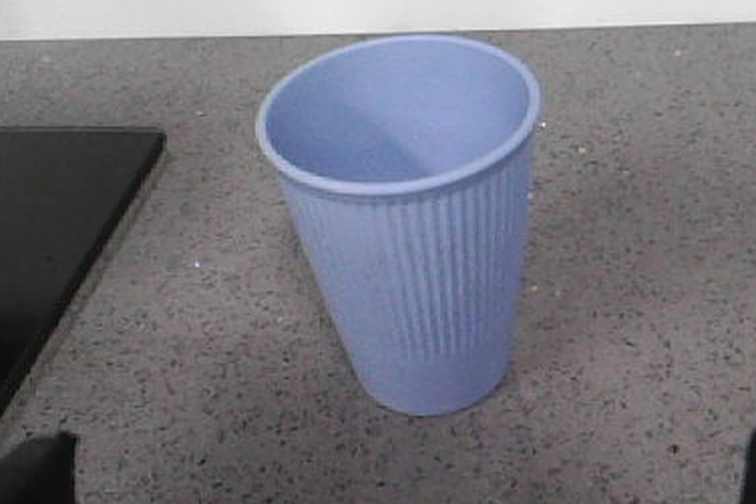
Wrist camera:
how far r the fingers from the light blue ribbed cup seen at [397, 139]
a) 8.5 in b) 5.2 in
a
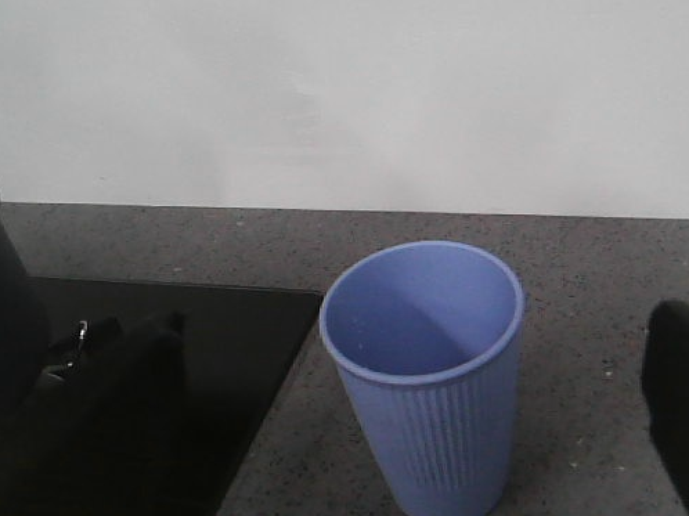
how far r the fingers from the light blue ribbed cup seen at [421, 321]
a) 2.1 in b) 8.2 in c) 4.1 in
b
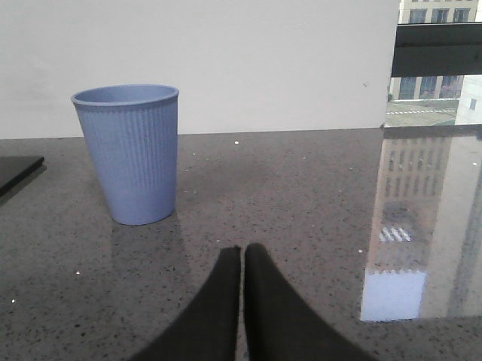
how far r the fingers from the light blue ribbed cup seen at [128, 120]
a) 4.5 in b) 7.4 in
b
